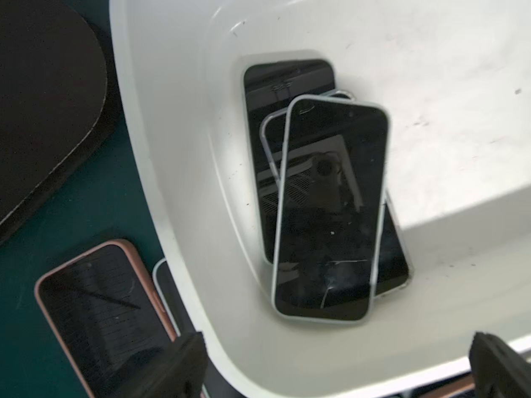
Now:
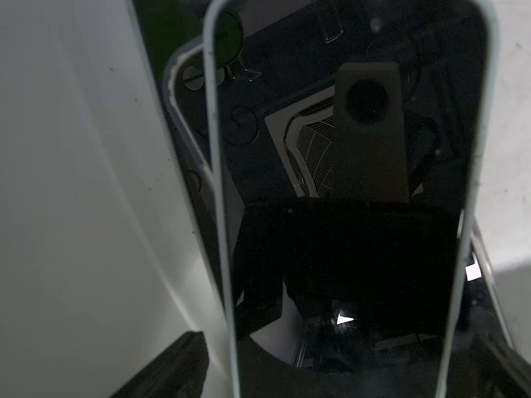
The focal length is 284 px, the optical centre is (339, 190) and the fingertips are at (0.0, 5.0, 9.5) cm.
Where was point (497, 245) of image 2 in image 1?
[402, 215]
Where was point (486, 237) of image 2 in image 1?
[396, 211]
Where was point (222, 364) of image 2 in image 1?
[258, 275]
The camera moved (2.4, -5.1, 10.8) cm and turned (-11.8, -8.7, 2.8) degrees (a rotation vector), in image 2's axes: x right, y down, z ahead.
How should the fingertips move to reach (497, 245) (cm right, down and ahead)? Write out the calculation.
Same point in image 1: (402, 215)
Lens distortion: small
With the camera's turn undone = (402, 215) rotated by (11.8, 8.7, -2.8) degrees = (449, 152)
Disparity in y = 152 − 245 = -93 px
Pixels from centre = 152 − 190 = -38 px
Depth = (focal length × move down − pixels from centre × move ahead) ÷ disparity = (284 × (-5.1) − (-38) × 10.8) ÷ (-93) = (-1448.4 − (-410.4)) ÷ (-93) = -1038 ÷ (-93) = 11.2 cm
Right of the camera ≈ 6.3 cm
Down from the camera ≈ 2.0 cm
From the fingertips = (right, down, depth) − fingertips = (6.3, 2.0, 11.2) − (0.0, 5.0, 9.5) = (6.3, -3.0, 1.7) cm
Between the fingers? no
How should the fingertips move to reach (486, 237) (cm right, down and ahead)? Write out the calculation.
Same point in image 1: (396, 211)
Lens distortion: small
With the camera's turn undone = (396, 211) rotated by (11.8, 8.7, -2.8) degrees = (443, 148)
Disparity in y = 148 − 237 = -89 px
Pixels from centre = 148 − 190 = -42 px
Depth = (focal length × move down − pixels from centre × move ahead) ÷ disparity = (284 × (-5.1) − (-42) × 10.8) ÷ (-89) = (-1448.4 − (-453.6)) ÷ (-89) = -994.8 ÷ (-89) = 11.2 cm
Right of the camera ≈ 5.8 cm
Down from the camera ≈ 1.7 cm
From the fingertips = (right, down, depth) − fingertips = (5.8, 1.7, 11.2) − (0.0, 5.0, 9.5) = (5.8, -3.3, 1.7) cm
Between the fingers? no
